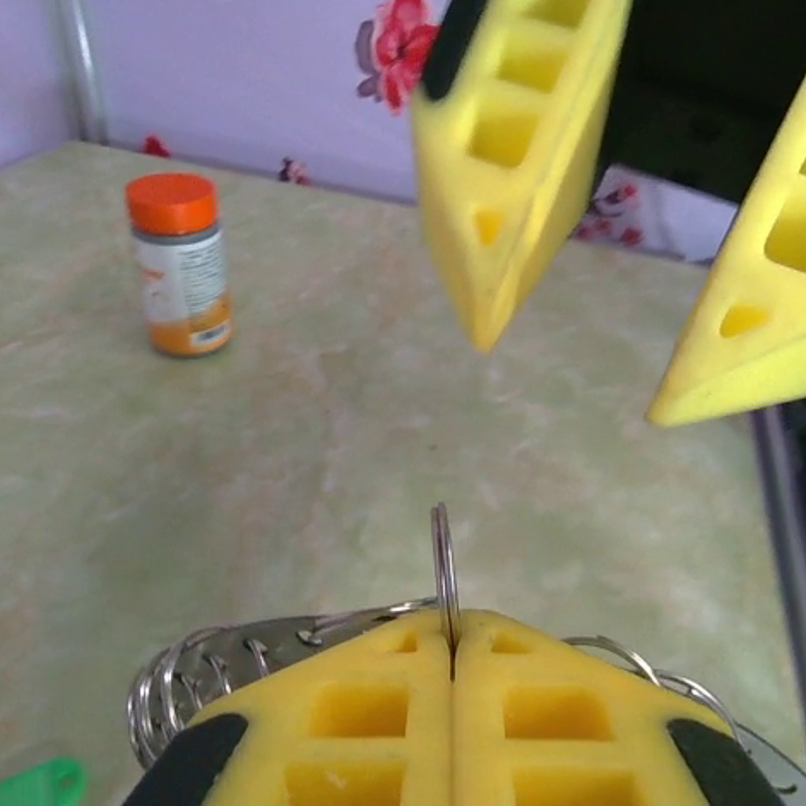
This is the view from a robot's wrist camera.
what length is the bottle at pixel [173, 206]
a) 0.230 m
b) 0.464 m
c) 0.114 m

c

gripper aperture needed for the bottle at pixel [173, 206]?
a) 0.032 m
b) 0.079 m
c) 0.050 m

c

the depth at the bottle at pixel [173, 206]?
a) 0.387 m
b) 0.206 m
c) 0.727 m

a

